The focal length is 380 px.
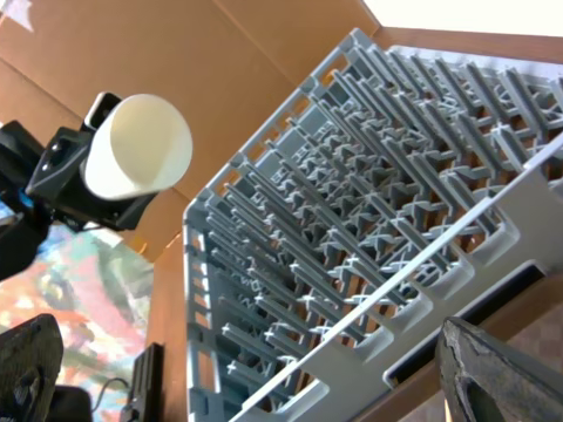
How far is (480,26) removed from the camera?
1.857 ft

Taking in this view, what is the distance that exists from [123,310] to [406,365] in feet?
3.08

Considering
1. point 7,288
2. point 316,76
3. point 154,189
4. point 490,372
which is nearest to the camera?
point 490,372

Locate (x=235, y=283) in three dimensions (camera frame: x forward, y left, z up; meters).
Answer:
(0.518, 0.064, -0.099)

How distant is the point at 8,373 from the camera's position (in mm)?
71

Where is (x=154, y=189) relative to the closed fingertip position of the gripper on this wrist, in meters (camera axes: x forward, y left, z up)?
(0.212, 0.096, 0.052)

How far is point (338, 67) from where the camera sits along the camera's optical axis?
0.69 m

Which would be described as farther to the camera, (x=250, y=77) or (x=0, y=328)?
(x=0, y=328)

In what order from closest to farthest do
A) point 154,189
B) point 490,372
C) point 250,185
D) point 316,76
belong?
1. point 490,372
2. point 154,189
3. point 316,76
4. point 250,185

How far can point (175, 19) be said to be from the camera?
757 millimetres

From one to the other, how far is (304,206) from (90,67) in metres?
0.56

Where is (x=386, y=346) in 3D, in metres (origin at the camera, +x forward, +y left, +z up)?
(0.314, -0.083, -0.108)

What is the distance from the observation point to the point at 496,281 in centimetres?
30.6

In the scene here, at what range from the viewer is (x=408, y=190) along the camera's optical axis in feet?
1.52

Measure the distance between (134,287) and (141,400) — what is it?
0.51 m

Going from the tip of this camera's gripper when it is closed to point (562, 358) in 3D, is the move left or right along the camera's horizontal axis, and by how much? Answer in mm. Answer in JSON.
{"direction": "right", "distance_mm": 200}

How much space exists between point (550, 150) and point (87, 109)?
83.8 cm

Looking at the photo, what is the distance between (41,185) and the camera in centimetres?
31.6

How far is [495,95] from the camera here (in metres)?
0.42

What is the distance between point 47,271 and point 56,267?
0.03 metres

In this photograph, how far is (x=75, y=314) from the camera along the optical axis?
102.6 centimetres

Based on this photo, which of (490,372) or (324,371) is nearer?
(490,372)

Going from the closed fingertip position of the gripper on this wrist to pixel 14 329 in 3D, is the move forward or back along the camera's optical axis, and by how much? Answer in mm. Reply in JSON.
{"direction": "back", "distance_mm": 18}

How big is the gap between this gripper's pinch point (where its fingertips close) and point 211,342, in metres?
0.40

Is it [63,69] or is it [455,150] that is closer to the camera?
[455,150]

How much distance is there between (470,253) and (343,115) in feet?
1.33

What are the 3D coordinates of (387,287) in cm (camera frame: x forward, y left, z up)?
(29.1, -7.8, -5.7)
